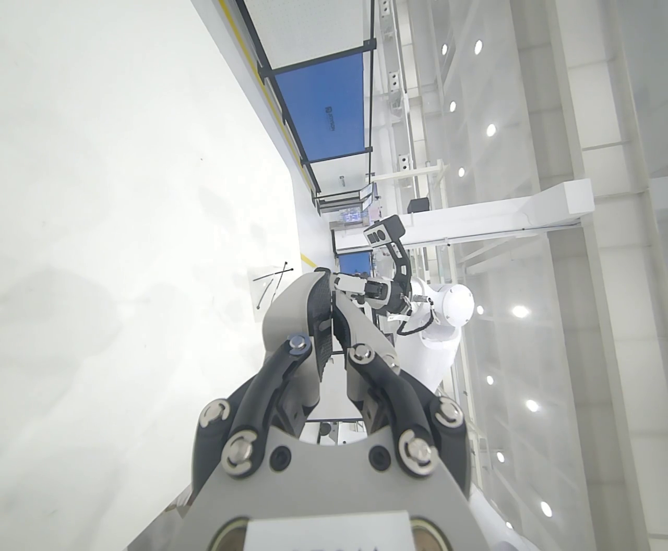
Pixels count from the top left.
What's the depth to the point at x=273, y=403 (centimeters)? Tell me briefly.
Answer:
From the viewpoint of this photo, the point at x=273, y=403 is 7.6 centimeters away.
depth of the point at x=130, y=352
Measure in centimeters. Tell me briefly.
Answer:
The depth of the point at x=130, y=352 is 18.8 centimeters.
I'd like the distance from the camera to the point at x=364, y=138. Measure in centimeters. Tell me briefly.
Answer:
The distance between the lens and the point at x=364, y=138 is 287.9 centimeters.
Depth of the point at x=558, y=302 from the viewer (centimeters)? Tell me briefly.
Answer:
The z-distance from the camera to the point at x=558, y=302 is 273.0 centimeters.
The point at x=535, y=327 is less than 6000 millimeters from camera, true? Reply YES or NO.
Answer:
YES
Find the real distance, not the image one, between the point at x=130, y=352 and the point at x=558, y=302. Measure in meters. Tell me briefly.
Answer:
Measured in 3D, the distance from the point at x=130, y=352 to the point at x=558, y=302 is 3.829 meters.
